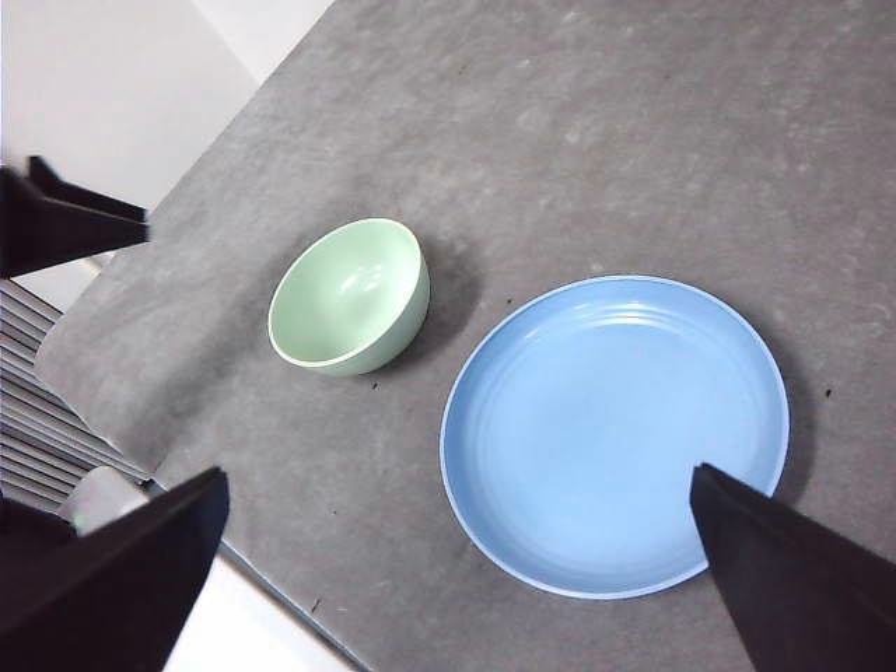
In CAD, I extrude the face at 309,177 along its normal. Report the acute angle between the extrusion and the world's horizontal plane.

About 90°

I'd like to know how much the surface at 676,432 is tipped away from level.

About 4°

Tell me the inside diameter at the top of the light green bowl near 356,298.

About 13.4cm

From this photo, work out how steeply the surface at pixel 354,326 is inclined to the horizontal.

About 0°

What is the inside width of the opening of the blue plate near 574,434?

About 18.7cm

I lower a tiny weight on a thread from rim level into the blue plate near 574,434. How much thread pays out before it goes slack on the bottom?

About 2.1cm

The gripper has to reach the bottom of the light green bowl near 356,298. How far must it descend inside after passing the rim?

About 5.0cm

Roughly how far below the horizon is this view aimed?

About 48°

